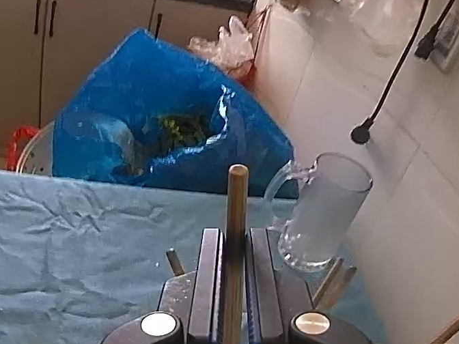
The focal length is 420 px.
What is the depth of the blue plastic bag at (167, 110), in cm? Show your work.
Real span ≈ 40.7 cm
Edges: (72, 100), (276, 123)
Span in the image = √((276 - 72)² + (123 - 100)²) = 205 px
Depth = focal length · real span / span in the image = 420 · 40.7 / 205 = 83.4 cm
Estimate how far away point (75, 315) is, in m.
0.40
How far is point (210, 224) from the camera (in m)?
0.58
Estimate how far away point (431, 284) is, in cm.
56.2
